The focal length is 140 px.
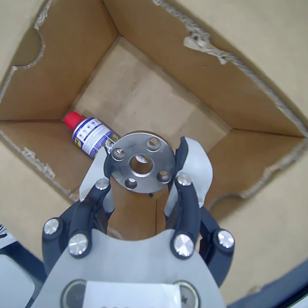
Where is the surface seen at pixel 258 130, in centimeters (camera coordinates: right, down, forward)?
(14.4, -3.3, 20.1)

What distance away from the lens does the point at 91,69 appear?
10.07 inches

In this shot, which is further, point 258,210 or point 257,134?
point 257,134

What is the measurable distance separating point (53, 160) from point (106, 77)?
0.633ft

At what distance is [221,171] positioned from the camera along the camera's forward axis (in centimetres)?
22.0

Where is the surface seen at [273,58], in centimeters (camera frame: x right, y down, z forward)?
(10.1, -8.1, 11.7)

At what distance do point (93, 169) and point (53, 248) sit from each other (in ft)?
0.164

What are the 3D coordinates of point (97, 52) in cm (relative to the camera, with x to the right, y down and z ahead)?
(-10.4, -18.8, 23.5)

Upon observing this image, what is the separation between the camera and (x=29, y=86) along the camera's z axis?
0.165 meters

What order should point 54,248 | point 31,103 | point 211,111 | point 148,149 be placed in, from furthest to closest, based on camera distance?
1. point 211,111
2. point 31,103
3. point 148,149
4. point 54,248

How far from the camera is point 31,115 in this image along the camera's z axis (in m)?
0.204

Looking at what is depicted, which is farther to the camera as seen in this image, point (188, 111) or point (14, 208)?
point (188, 111)

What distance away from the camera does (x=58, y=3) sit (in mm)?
123

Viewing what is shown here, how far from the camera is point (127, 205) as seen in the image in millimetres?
231

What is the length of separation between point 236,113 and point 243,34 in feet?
0.386

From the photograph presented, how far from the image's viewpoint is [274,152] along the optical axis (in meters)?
0.162

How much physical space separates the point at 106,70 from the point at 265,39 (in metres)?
0.253

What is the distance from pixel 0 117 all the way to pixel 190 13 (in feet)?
0.839

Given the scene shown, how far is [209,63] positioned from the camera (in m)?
0.149

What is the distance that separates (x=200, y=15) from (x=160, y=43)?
0.082 metres

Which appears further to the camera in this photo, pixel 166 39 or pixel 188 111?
pixel 188 111

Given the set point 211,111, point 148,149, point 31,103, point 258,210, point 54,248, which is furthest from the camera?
point 211,111

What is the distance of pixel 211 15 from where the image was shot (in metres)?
0.111
